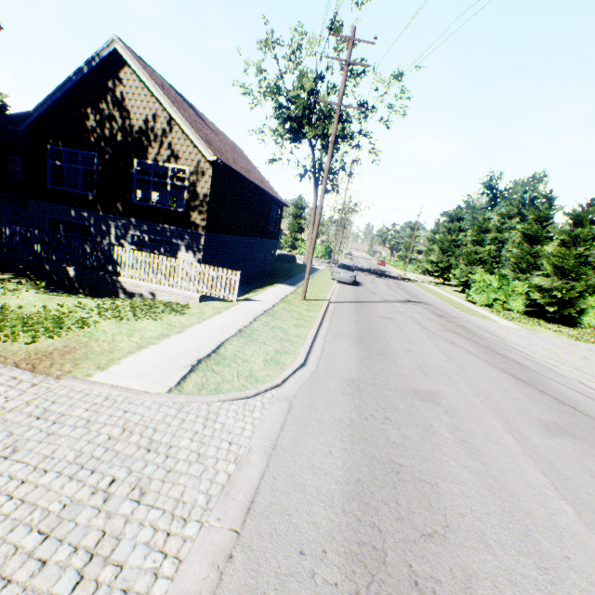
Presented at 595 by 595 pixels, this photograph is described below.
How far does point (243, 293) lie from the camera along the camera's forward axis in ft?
62.7

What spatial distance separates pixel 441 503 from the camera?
12.8ft

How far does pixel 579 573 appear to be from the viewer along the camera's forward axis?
129 inches

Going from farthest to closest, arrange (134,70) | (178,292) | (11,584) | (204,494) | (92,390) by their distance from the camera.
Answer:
(134,70), (178,292), (92,390), (204,494), (11,584)

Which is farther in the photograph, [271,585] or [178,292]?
[178,292]

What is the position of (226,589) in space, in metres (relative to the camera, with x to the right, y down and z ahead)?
(-0.60, 2.48, 2.53)

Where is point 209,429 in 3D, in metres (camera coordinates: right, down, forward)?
(-1.30, 1.96, 4.41)

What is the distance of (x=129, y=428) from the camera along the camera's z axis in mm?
4141

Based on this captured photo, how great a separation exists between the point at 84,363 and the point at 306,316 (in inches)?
297

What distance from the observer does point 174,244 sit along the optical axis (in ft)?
102

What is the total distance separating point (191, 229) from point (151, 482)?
13027mm

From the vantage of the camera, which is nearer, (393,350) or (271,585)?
(271,585)

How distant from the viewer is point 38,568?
2.42 metres

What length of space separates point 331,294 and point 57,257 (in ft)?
45.5

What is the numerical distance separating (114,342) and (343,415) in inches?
208

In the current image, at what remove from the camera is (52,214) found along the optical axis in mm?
15883

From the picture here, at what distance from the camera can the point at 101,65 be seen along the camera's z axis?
46.3ft

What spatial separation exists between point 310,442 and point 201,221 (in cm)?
1255

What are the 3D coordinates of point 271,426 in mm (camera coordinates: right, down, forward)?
(-413, 2081, 4809)

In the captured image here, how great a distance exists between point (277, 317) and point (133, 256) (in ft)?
23.0

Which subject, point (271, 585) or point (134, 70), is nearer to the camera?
point (271, 585)

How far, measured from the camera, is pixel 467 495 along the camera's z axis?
410cm

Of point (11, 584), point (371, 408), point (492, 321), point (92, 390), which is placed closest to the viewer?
point (11, 584)
